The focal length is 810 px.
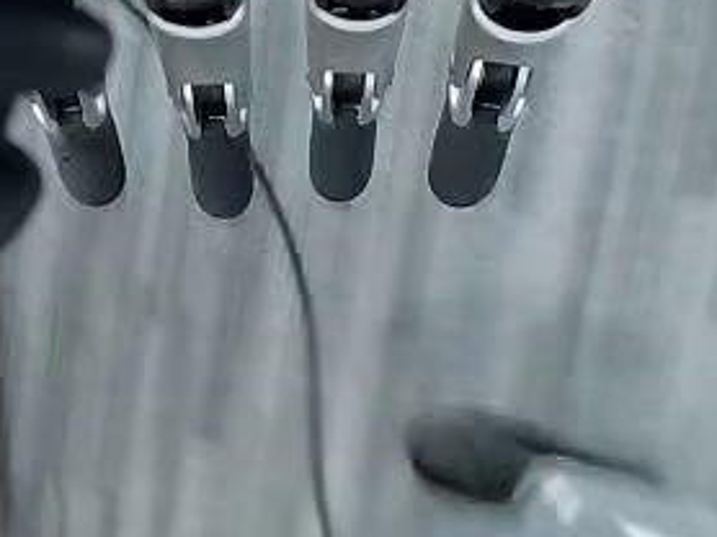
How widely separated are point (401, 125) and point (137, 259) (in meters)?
0.235

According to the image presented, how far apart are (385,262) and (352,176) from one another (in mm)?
457

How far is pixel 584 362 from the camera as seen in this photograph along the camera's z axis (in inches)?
24.58

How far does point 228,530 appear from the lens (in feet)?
2.120

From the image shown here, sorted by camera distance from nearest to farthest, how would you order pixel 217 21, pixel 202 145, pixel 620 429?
pixel 217 21, pixel 202 145, pixel 620 429

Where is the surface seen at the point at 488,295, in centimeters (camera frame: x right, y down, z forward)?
(9.2, 2.2, 63.5)

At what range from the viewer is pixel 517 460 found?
623 mm

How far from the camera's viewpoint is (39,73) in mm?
66

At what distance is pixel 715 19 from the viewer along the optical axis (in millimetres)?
632

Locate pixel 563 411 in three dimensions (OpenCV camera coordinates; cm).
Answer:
(14.4, 10.5, 62.2)

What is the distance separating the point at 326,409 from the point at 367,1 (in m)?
0.532

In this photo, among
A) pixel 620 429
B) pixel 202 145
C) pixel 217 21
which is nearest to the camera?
pixel 217 21

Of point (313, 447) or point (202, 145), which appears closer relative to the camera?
point (202, 145)

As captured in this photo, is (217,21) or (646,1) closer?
(217,21)

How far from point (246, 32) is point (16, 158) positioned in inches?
3.39

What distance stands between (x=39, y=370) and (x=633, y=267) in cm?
47.7

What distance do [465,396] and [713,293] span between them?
174 mm

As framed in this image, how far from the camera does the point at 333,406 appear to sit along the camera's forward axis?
2.108 feet

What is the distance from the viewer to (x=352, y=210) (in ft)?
2.144

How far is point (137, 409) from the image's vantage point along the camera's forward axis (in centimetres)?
66.5

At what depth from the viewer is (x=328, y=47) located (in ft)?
0.495

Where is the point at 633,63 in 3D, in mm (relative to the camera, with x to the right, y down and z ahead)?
(181, -137, 637)

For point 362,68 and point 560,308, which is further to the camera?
point 560,308
